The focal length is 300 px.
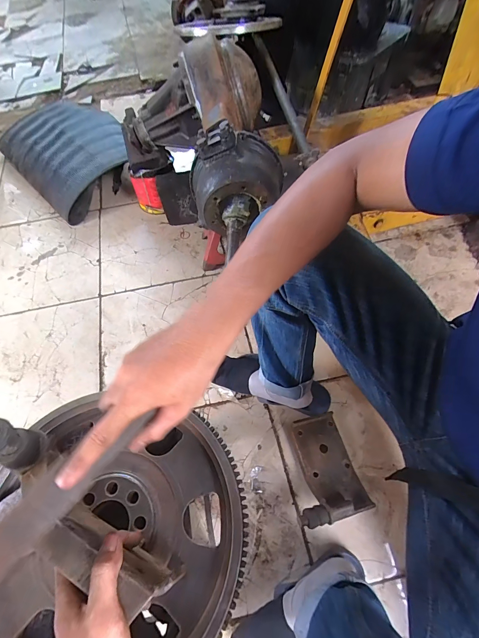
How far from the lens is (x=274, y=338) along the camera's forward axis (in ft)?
1.67

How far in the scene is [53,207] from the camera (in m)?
1.08

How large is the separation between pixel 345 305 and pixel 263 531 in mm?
493

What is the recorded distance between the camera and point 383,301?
0.40 meters

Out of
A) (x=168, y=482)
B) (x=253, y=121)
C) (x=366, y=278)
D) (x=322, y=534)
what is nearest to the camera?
(x=168, y=482)

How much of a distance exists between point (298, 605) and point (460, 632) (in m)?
0.31

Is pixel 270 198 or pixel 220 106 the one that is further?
pixel 220 106

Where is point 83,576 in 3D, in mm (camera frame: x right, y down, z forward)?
(-124, 205, 216)

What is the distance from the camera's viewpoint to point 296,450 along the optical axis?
2.147 feet

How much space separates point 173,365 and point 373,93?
158.1 cm

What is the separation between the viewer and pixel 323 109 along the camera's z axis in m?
1.25

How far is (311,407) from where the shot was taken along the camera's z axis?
2.233ft

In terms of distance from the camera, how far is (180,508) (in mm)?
335

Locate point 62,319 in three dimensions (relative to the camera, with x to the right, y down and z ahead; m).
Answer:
(-0.519, 0.005, 0.850)

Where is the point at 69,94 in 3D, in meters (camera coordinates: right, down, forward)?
(-0.840, -1.101, 1.511)

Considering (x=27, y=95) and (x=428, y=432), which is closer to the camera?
(x=428, y=432)

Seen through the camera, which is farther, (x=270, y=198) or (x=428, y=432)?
(x=270, y=198)

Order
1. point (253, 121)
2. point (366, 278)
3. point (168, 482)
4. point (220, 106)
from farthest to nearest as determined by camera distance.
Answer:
point (253, 121) → point (220, 106) → point (366, 278) → point (168, 482)

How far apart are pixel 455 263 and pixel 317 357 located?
560mm

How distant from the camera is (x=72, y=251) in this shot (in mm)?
994

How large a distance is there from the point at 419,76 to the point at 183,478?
176.9 centimetres

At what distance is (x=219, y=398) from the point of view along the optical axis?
0.73 metres

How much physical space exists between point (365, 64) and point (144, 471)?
147.5 cm
